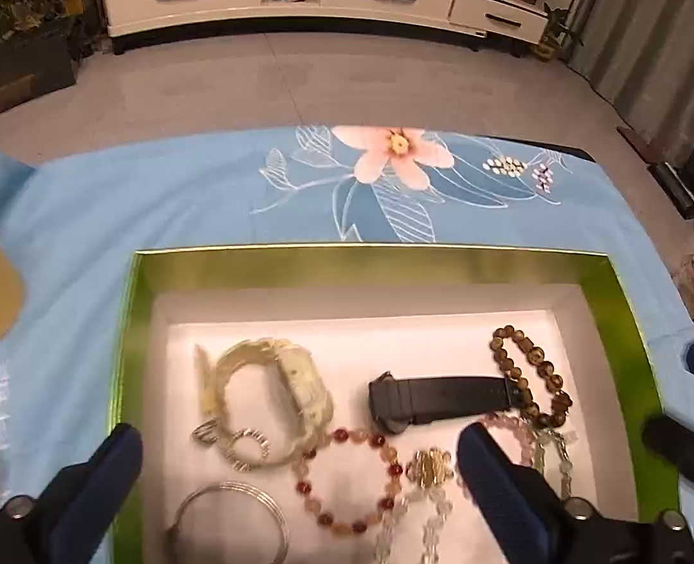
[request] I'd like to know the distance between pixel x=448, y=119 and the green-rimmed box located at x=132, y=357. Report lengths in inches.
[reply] 53.3 inches
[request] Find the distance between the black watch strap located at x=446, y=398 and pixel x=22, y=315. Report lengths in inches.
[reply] 10.7 inches
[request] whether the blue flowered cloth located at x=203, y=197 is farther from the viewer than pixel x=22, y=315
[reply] yes
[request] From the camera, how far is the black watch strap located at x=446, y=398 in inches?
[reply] 7.6 inches
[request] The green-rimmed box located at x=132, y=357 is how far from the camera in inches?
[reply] 5.7 inches
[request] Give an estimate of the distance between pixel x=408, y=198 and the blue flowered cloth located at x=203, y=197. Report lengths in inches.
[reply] 6.3 inches
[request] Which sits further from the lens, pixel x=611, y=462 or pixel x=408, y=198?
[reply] pixel x=408, y=198
